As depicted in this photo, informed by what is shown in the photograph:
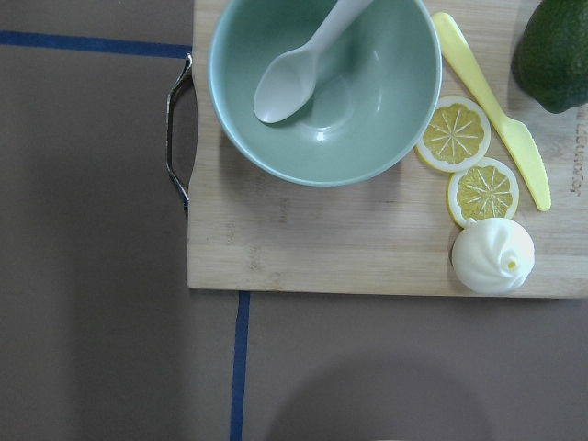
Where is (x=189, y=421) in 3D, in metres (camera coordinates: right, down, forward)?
(-0.084, 0.161, 0.339)

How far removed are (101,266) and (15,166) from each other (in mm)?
97

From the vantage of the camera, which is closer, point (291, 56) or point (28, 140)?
point (291, 56)

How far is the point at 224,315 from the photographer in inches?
13.17

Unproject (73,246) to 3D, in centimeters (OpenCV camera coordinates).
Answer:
(-16.8, 2.1, 32.3)

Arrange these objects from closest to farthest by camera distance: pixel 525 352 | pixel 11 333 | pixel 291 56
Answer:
pixel 291 56 → pixel 11 333 → pixel 525 352

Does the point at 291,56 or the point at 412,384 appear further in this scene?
the point at 412,384

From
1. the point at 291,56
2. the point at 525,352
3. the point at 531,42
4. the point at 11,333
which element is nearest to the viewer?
the point at 291,56

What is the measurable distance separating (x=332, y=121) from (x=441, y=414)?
256 mm

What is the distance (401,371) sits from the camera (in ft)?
1.140

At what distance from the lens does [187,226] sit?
1.056 ft

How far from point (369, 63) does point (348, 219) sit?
0.373ft

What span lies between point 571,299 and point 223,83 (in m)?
0.327

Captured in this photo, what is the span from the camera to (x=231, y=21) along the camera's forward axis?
25.4 centimetres

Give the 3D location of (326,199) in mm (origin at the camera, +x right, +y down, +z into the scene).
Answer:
(24, -15, 327)

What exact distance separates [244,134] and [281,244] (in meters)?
0.095

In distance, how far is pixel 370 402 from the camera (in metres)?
0.348

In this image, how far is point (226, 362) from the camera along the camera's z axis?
0.337 m

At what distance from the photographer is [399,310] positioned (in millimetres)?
344

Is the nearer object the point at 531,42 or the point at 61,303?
the point at 531,42

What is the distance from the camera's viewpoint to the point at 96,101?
1.040 ft

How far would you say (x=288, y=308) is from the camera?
1.107 ft

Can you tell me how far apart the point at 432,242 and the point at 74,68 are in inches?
11.89
